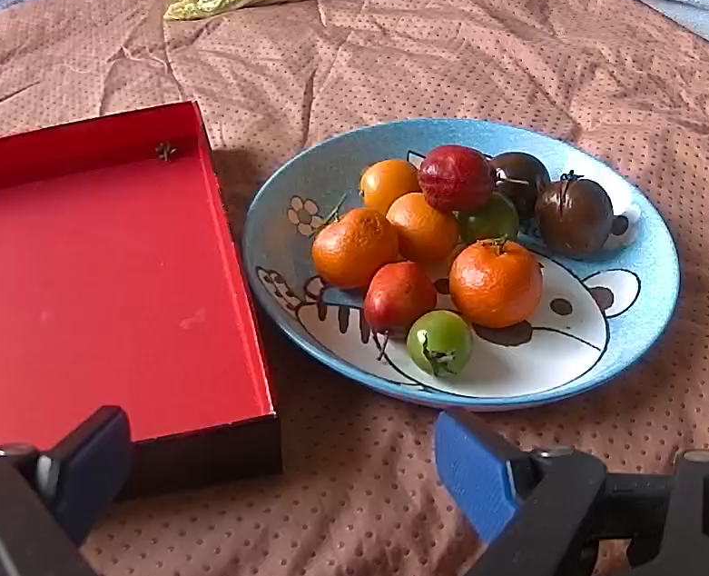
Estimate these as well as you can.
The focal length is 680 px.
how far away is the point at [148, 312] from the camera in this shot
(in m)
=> about 0.296 m
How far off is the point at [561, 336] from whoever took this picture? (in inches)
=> about 11.5 in
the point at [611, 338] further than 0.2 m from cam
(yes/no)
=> yes
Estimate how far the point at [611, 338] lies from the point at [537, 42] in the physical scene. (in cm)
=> about 29.3 cm
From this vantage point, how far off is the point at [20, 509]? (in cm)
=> about 8.0 cm
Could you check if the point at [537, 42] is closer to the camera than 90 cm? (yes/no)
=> yes
